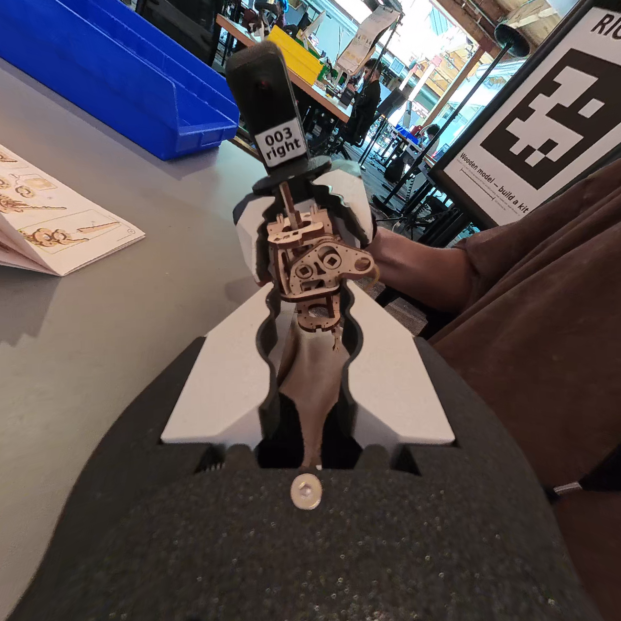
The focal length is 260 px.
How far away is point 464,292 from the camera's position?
35.2 centimetres

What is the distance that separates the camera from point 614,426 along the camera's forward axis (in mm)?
171

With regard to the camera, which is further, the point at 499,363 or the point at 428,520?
the point at 499,363

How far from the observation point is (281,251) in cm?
13.5

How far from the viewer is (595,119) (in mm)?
367

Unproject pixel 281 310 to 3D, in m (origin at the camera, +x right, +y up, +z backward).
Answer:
(-0.034, 0.001, -0.313)

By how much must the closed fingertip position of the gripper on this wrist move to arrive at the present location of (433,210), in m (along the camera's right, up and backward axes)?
(1.601, 1.291, -3.246)

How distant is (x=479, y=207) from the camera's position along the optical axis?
1.572ft

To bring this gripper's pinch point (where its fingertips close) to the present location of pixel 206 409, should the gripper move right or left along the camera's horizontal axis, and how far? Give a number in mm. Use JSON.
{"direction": "left", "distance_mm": 28}

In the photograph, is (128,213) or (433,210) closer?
(128,213)

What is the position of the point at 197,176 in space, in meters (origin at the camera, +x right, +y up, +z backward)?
(-0.178, 0.211, -0.410)

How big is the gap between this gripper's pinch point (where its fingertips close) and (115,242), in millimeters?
215

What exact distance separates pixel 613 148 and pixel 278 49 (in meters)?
0.46

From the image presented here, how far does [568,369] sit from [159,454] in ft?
0.89

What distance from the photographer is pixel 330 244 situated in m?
0.13

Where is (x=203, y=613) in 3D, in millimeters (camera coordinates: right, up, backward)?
(-15, -43, -37)

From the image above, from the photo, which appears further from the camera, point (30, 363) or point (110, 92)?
point (110, 92)

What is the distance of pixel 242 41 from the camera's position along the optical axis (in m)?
1.24

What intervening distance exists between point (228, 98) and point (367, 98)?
10.272 feet

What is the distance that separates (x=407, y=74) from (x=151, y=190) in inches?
264.31

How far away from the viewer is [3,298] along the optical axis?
0.18 meters

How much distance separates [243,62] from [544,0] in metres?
6.28

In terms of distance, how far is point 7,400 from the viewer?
14.7 centimetres

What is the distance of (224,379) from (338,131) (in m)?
3.89

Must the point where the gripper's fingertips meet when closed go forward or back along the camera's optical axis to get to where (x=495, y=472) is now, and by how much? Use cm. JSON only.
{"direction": "back", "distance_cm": 9.6}

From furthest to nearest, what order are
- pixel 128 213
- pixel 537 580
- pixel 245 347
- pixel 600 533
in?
pixel 128 213 → pixel 600 533 → pixel 245 347 → pixel 537 580

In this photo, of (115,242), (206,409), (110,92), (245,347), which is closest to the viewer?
(206,409)
